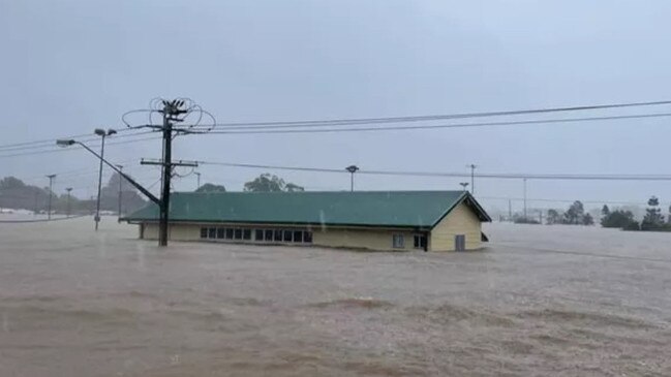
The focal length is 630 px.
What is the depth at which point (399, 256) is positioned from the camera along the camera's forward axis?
109 ft

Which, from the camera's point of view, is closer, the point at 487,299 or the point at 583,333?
the point at 583,333

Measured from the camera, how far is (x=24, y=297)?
15.0 m

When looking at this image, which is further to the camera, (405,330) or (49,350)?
(405,330)

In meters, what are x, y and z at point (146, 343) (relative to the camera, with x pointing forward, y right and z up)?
(9.91, -3.00, -2.46)

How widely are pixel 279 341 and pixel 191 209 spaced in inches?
1699

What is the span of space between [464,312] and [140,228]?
43751 millimetres

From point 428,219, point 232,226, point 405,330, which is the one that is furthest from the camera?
point 232,226

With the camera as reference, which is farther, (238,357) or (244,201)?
(244,201)

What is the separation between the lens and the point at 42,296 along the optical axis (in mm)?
15180

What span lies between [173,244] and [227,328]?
32973 millimetres

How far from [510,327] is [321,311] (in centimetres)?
405

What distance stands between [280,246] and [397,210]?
8238 mm

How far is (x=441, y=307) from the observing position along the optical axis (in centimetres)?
1467

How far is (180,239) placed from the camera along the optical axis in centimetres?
5000

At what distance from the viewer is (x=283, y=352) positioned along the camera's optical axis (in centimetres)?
948

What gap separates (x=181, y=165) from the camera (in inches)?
1551

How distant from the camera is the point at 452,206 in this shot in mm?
39875

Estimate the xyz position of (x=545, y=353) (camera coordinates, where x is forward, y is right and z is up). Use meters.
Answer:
(9.80, 3.29, -2.59)

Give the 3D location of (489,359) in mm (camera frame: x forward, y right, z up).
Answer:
(9234, 2276, -2535)

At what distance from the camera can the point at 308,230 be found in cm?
4356

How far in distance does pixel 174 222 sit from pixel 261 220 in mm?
9201

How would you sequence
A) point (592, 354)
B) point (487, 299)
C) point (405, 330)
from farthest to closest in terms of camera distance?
point (487, 299) > point (405, 330) > point (592, 354)
